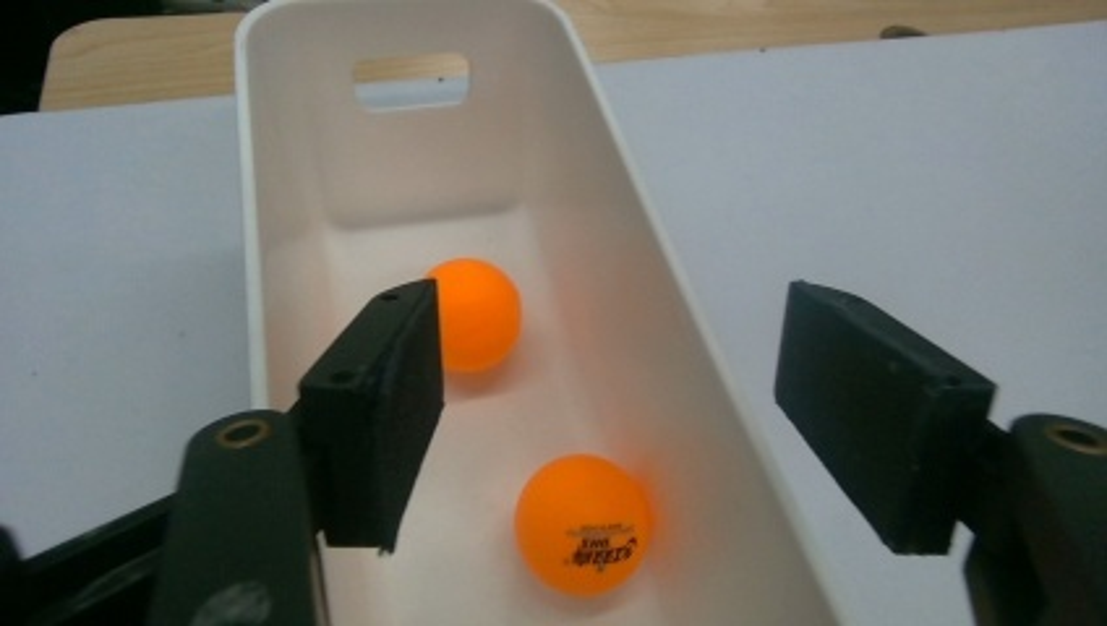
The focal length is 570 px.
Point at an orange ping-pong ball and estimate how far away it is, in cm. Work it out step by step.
Pixel: (479, 293)
Opposite edges: (470, 259), (487, 365)
Span in pixels = √((487 − 470)² + (365 − 259)²) = 107 px
Actual span ≈ 3.7 cm
Distance = focal length × actual span / span in pixels = 570 × 3.7 / 107 = 19.7 cm
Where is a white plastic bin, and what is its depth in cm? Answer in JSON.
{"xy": [489, 176], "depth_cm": 24.1}
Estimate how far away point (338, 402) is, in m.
0.069
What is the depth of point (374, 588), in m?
0.179
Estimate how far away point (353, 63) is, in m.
0.191
